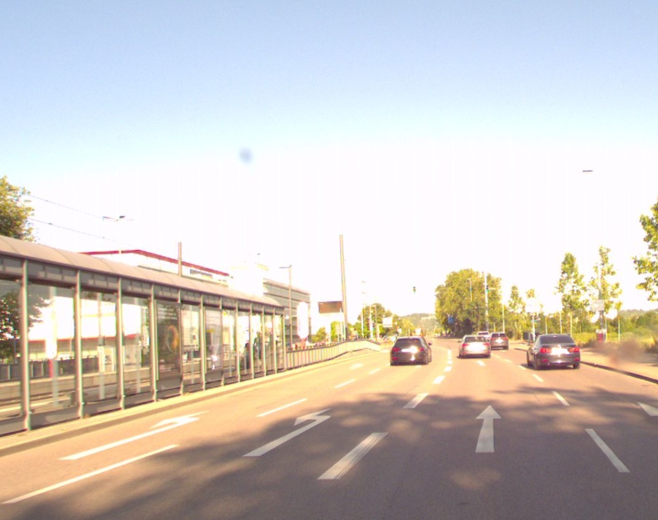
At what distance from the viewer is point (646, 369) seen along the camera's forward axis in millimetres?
17246

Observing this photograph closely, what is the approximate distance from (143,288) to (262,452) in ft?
25.2

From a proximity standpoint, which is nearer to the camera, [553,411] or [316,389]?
[553,411]

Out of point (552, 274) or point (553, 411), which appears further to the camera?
point (552, 274)

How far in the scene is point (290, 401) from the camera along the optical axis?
14729 millimetres

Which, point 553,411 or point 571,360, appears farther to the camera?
point 571,360

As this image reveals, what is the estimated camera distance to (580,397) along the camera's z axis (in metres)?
12.2

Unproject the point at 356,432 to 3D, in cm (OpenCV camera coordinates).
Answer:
(48, 273, 940)

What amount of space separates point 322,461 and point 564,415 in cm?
481

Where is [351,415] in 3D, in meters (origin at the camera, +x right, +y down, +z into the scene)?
(0.48, 2.98, 11.48)

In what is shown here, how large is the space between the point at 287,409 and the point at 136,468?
5.38 m

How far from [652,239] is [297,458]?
85.6 feet

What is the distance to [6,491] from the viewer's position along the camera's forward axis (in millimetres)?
7091

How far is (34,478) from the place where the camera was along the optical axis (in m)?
7.62

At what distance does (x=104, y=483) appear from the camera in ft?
23.1

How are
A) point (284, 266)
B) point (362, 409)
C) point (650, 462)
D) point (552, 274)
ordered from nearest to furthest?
point (650, 462)
point (362, 409)
point (284, 266)
point (552, 274)

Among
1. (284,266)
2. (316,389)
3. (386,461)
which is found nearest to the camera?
(386,461)

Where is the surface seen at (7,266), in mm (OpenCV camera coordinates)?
(-4830, 175, 10936)

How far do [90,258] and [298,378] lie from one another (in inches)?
400

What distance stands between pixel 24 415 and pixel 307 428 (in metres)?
6.07

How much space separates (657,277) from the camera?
27967 mm

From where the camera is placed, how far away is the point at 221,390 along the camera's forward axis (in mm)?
17083

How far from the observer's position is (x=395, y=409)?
11.9 m
